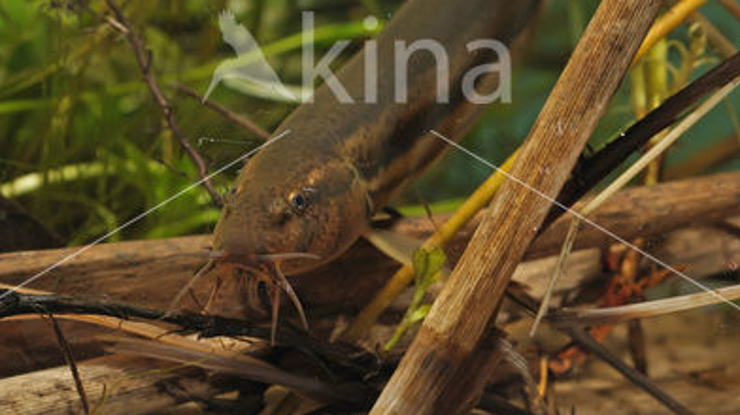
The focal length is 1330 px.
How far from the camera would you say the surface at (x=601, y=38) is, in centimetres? 13.6
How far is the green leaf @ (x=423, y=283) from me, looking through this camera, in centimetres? 15.6
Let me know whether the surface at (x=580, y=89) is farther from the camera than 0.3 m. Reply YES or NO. NO
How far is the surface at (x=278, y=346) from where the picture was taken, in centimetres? 15.2
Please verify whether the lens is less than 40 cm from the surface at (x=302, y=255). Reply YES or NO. YES
